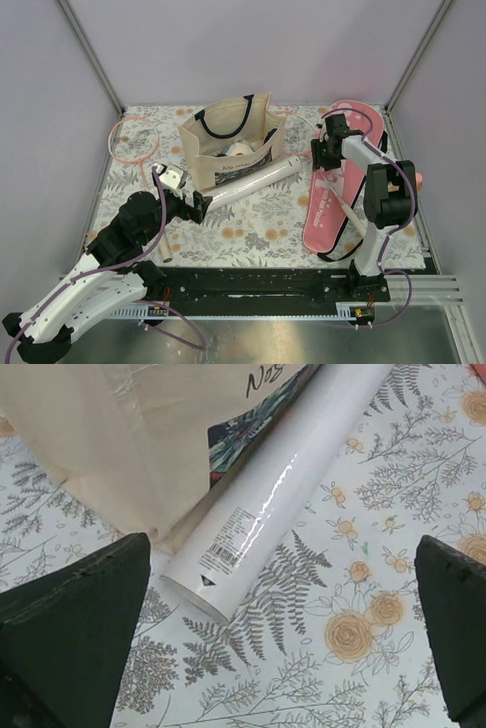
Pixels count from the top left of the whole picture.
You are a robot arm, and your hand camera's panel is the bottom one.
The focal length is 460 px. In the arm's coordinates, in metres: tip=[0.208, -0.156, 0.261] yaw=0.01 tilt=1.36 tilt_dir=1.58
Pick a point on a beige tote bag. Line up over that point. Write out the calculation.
Beige tote bag: pixel (109, 378)
Spot straight below the gripper: (272, 654)
Error right in the image ≈ -0.076 m
Error up in the image ≈ 0.084 m
Image right, in the arm's axes = (cos(yaw), sin(yaw)) = (cos(0.01), sin(0.01)) = (1.000, 0.010)
Image up, in the arm's axes = (-sin(yaw), cos(yaw)) = (-0.010, 1.000)
Move = error right × image right + error up × image up = -0.076 × (1.000, 0.010) + 0.084 × (-0.010, 1.000) = (-0.077, 0.083) m
New position = tip + move = (0.208, -0.156) + (-0.077, 0.083) = (0.131, -0.073) m
Distance to move = √((-0.077)² + 0.083²) = 0.113 m
Lined up before the move (within 0.02 m)? 0.113 ≥ 0.02, so no
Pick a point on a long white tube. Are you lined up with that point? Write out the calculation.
Long white tube: pixel (295, 454)
Spot straight below the gripper: (272, 654)
Error right in the image ≈ 0.017 m
Error up in the image ≈ 0.155 m
Image right, in the arm's axes = (cos(yaw), sin(yaw)) = (cos(0.01), sin(0.01)) = (1.000, 0.010)
Image up, in the arm's axes = (-sin(yaw), cos(yaw)) = (-0.010, 1.000)
Move = error right × image right + error up × image up = 0.017 × (1.000, 0.010) + 0.155 × (-0.010, 1.000) = (0.015, 0.155) m
New position = tip + move = (0.208, -0.156) + (0.015, 0.155) = (0.223, -0.001) m
Distance to move = √(0.015² + 0.155²) = 0.156 m
Lined up (within 0.02 m)? 0.156 ≥ 0.02, so no
